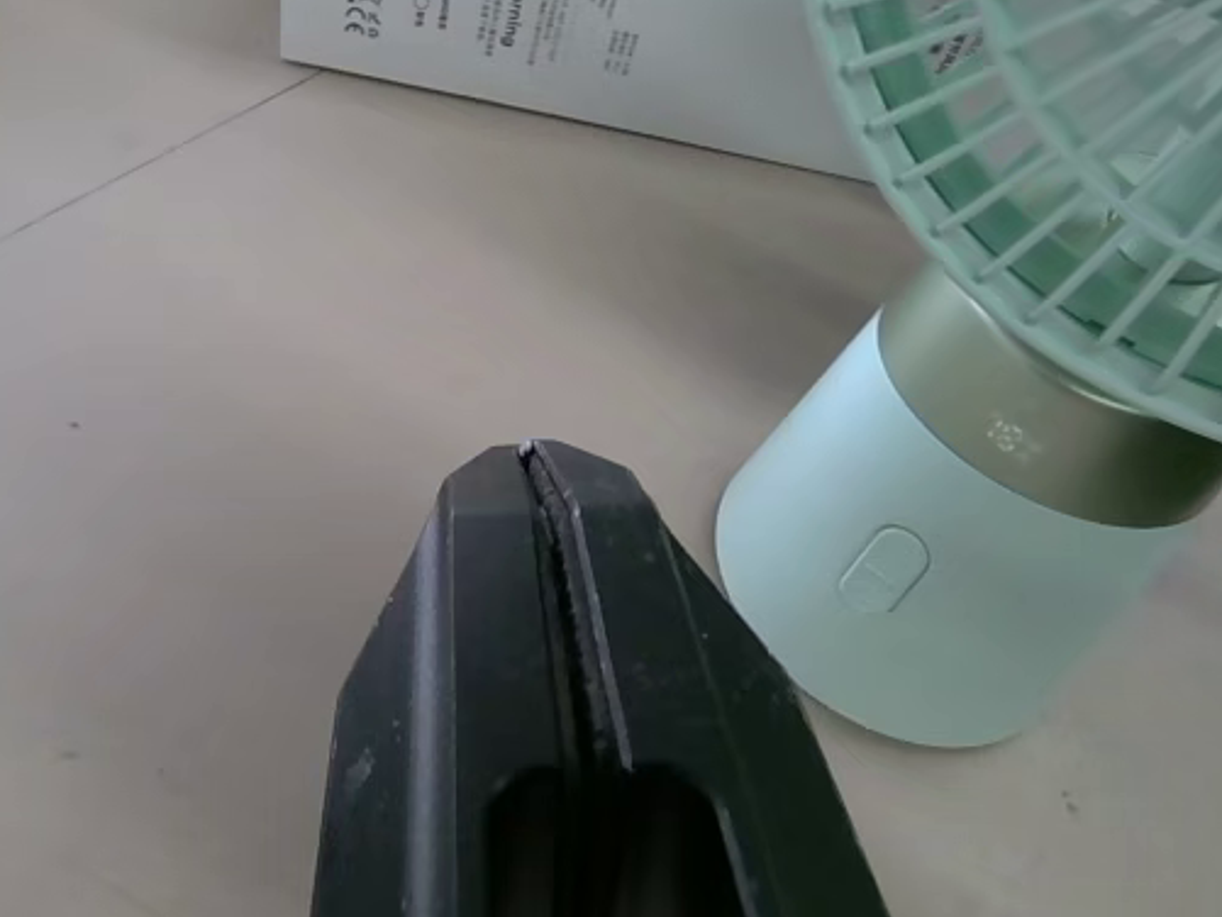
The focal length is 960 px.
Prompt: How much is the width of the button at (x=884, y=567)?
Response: 1.0 cm

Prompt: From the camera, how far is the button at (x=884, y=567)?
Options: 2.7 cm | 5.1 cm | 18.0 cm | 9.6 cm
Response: 18.0 cm

